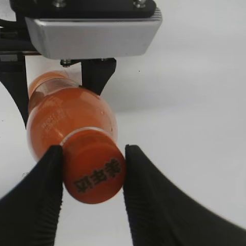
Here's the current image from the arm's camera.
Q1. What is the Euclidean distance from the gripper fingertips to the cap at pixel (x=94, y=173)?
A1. Roughly 1.2 cm.

